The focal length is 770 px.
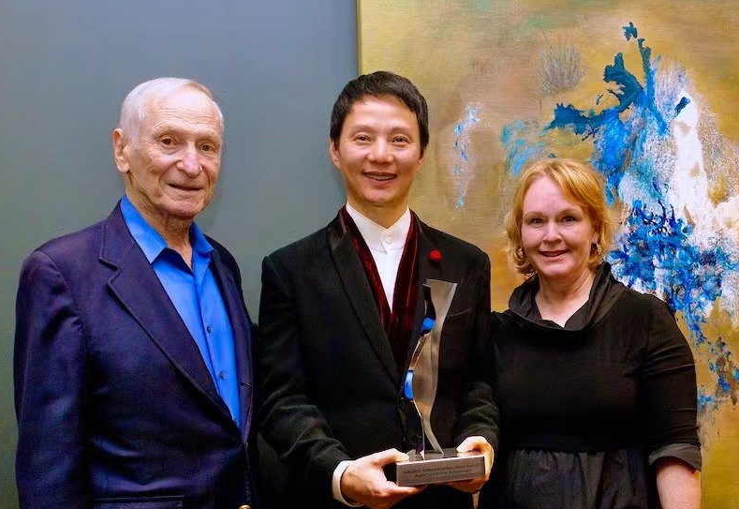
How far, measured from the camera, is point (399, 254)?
1.76m

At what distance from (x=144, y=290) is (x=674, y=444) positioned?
1.16 meters

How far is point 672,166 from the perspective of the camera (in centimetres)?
231

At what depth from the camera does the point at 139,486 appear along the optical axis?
1.43 meters

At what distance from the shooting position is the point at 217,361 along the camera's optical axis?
5.26 feet

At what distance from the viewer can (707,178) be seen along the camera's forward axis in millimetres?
2347

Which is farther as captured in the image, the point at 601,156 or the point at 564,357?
the point at 601,156

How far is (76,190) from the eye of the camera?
2.01 meters

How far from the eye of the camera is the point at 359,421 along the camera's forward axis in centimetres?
164

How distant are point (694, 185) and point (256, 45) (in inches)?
53.7

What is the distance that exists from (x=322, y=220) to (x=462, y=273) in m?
0.53

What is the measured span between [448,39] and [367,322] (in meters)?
0.96

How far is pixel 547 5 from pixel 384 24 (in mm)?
513

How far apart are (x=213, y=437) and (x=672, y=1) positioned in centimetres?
188

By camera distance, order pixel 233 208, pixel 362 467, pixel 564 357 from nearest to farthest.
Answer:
pixel 362 467
pixel 564 357
pixel 233 208

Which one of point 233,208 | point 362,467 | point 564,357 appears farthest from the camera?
point 233,208

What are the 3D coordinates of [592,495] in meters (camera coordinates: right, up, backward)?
(0.48, -0.52, -1.64)

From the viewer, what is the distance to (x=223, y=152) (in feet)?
6.91

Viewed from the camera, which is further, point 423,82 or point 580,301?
point 423,82

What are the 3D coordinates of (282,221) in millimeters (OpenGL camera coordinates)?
(-243, 91, -2135)

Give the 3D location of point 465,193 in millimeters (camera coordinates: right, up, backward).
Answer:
(274, 175, -2204)

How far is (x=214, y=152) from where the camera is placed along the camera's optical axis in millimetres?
1686

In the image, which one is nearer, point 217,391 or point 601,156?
point 217,391
